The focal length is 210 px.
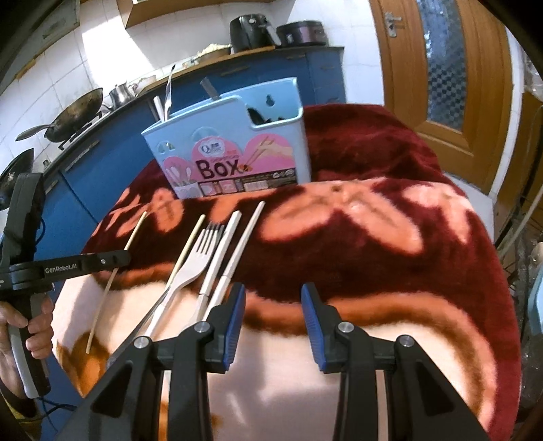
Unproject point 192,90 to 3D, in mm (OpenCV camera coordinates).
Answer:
(-286, -522, 575)

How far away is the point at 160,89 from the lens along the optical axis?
0.49 m

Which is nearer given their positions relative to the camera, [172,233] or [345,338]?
[345,338]

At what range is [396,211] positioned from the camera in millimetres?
159

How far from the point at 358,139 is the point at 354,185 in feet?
0.38

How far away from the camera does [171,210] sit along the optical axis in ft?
0.81

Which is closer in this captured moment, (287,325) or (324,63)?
(287,325)

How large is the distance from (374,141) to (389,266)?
19.5 cm

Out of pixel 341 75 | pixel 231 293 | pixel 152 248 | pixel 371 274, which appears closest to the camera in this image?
pixel 231 293

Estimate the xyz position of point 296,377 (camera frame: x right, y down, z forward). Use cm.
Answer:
(1.4, 8.2, 9.9)

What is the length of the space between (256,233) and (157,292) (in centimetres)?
10.7

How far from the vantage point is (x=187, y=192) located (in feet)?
0.84

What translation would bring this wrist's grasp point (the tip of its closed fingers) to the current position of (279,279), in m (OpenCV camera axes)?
(0.004, -0.005, 0.018)

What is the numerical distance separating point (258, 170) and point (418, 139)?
24.2 cm

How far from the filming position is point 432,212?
0.15 metres

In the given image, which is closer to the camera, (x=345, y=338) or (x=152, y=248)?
(x=345, y=338)

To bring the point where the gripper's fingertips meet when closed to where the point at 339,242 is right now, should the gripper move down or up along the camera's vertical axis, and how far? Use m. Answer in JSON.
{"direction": "up", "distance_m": 0.032}

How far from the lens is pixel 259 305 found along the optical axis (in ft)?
0.45

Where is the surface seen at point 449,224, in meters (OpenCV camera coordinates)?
(0.157, -0.010, 0.135)

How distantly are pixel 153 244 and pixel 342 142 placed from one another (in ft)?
0.91

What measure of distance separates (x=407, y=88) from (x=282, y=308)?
1.43m

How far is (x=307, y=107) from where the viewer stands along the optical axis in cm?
41.6

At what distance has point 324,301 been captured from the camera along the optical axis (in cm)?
12.8

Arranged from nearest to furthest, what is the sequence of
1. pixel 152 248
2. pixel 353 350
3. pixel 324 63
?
pixel 353 350 < pixel 152 248 < pixel 324 63

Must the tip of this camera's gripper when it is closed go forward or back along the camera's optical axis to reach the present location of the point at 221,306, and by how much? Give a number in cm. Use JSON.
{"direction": "back", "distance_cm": 3.4}

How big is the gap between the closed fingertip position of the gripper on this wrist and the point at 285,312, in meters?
0.02

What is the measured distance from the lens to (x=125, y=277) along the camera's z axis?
189 mm
